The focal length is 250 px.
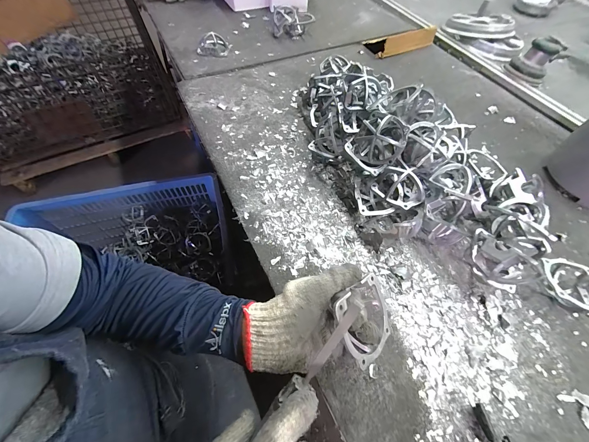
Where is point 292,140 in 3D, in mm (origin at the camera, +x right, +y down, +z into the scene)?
(-4, -179, 567)

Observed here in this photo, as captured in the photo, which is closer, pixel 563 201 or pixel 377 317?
pixel 377 317

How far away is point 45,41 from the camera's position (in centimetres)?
147.2

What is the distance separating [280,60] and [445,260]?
69.7 centimetres

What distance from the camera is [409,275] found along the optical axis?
405 mm

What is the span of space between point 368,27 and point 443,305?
2.951ft

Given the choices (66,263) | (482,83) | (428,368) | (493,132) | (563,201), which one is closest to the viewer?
(66,263)

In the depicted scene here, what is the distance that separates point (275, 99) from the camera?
0.645 m

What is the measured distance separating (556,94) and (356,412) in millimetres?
967

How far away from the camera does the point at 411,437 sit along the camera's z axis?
30.0 cm

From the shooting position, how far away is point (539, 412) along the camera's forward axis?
321 mm

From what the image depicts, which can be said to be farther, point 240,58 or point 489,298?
point 240,58

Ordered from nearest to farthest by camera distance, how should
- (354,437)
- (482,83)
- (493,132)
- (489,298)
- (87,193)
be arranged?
(354,437)
(489,298)
(493,132)
(482,83)
(87,193)

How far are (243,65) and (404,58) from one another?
1.597 feet

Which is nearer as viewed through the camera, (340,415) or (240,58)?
(340,415)

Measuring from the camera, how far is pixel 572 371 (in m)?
0.347

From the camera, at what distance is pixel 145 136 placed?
1424 mm

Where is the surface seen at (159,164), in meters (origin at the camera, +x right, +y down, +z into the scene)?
(-0.805, -0.337, 1.519)

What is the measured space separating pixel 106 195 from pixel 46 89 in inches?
34.71

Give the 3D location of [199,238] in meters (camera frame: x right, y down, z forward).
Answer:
(-0.374, 0.071, 1.002)

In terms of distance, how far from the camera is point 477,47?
795mm

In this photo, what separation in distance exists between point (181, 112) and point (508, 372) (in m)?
1.849

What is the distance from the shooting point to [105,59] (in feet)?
4.320
